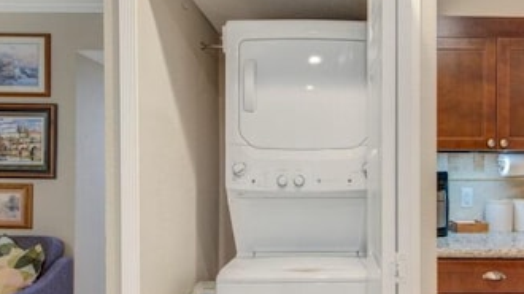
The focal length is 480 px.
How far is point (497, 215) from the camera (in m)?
2.72
